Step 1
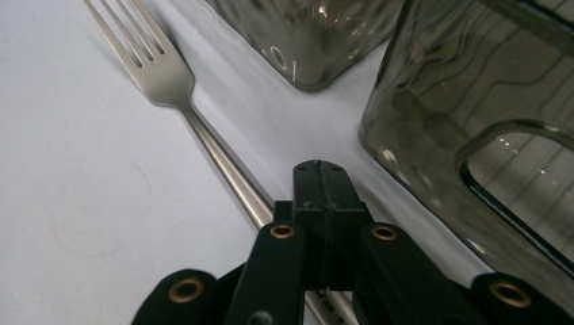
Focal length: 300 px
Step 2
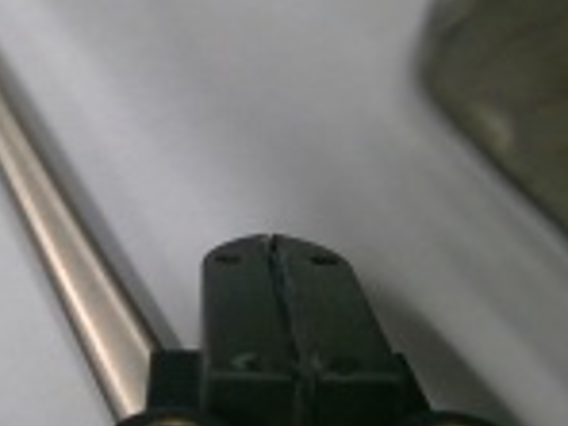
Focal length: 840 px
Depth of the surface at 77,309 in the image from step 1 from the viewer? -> 102 mm
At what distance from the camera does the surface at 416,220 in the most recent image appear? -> 117 mm
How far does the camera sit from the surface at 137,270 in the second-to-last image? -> 105 mm
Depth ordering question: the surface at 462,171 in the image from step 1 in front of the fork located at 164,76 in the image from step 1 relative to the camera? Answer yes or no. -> yes
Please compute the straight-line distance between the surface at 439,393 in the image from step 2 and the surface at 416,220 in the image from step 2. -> 24 mm
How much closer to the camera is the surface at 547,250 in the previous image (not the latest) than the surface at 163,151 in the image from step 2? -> 44 mm
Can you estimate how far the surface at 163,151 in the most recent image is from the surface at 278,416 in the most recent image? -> 56 mm
